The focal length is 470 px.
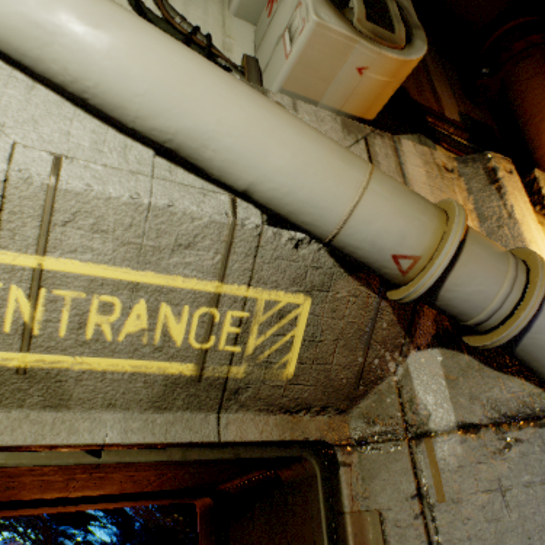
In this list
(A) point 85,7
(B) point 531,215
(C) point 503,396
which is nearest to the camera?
(A) point 85,7

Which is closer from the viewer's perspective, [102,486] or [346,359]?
[346,359]

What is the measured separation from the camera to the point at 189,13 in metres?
2.82

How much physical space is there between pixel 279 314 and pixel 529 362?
1.05 metres

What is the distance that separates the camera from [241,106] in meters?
1.60

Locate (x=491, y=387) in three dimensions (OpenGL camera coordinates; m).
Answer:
(1.04, -0.54, -2.12)

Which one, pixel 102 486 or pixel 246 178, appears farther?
pixel 102 486

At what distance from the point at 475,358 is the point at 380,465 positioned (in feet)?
2.27

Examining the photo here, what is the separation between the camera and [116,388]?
1791 millimetres

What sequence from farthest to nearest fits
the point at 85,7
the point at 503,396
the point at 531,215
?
1. the point at 531,215
2. the point at 503,396
3. the point at 85,7

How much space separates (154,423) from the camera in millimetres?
1848

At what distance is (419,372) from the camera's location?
223 centimetres

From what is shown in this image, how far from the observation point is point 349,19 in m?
2.55

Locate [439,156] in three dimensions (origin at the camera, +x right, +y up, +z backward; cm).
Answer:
(101, 70, -271)

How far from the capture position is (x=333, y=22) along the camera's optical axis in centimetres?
224

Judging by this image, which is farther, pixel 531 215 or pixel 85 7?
pixel 531 215

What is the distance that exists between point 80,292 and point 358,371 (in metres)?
1.25

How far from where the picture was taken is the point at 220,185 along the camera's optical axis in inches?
72.9

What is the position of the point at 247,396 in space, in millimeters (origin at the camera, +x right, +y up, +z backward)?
(-96, -524, -1996)

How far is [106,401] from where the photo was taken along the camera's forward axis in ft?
5.87

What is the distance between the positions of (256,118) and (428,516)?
1.76m

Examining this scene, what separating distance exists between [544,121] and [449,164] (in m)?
1.16

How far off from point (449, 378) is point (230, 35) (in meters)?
2.37
